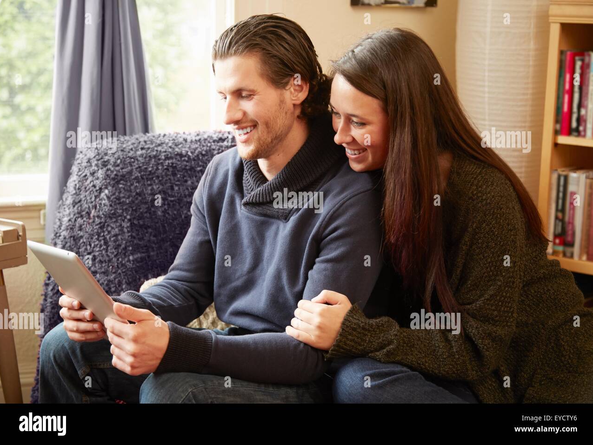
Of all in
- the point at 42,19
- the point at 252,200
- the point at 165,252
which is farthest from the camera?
the point at 42,19

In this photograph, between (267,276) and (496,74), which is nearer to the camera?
(267,276)

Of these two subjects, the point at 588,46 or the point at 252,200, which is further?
the point at 588,46

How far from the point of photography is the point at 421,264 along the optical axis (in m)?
1.50

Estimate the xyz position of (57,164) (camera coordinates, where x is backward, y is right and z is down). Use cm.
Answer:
(-238, -82, -20)

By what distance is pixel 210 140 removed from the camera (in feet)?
7.20

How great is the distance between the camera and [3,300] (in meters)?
1.74

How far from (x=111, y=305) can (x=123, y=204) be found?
0.72 m

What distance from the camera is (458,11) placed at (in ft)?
8.44

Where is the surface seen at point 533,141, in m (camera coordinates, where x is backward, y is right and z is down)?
(-2.41, 0.83, -0.28)

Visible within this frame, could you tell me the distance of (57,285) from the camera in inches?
81.2

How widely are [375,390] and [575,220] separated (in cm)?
125

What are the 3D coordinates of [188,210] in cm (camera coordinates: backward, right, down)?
(-210, -33, -4)

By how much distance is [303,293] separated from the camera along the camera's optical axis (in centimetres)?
153

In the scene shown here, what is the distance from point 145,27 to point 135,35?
10.4 inches

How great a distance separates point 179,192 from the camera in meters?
2.09

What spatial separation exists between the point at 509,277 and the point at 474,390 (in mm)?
257

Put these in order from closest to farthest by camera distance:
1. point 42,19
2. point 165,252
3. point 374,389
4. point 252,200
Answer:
point 374,389 < point 252,200 < point 165,252 < point 42,19

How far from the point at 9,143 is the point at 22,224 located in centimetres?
100

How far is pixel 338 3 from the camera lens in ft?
8.48

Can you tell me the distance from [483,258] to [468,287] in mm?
74

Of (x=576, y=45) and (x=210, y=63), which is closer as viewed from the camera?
(x=576, y=45)

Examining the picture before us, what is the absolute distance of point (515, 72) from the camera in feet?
7.77
